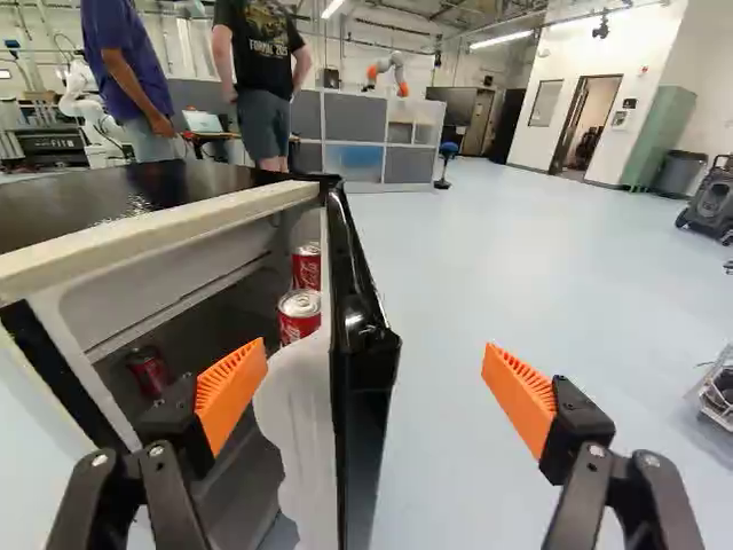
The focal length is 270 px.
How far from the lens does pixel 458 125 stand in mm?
7447

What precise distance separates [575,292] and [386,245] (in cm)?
145.1

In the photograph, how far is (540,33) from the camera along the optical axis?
21.162ft

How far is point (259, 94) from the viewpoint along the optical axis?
1.81 metres

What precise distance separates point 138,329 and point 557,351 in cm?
160.9

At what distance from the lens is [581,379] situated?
47.75 inches

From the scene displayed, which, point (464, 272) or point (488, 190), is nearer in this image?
point (464, 272)

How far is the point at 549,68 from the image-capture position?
639.1cm

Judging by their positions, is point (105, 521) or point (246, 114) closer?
point (105, 521)

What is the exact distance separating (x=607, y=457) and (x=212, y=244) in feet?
1.64

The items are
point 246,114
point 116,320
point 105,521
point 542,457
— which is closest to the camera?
point 105,521

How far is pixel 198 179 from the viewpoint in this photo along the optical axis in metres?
0.47

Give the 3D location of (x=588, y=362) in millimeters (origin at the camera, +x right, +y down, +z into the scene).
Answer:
(1025, 368, 1313)

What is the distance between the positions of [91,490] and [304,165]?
153.30 inches

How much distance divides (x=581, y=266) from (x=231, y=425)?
2825mm

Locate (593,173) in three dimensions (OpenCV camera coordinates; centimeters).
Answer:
(480.6, -250.2, 596.2)

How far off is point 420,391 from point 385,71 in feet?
13.52

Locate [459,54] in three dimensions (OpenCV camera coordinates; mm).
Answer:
(2264, -6310, 7320)

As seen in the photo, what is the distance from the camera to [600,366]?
1.30m

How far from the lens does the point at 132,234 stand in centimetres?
26.1

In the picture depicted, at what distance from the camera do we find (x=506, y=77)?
7267 mm

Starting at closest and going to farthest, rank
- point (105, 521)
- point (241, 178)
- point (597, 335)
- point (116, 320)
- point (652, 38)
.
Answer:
point (105, 521), point (116, 320), point (241, 178), point (597, 335), point (652, 38)

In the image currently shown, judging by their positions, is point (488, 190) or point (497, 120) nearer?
point (488, 190)
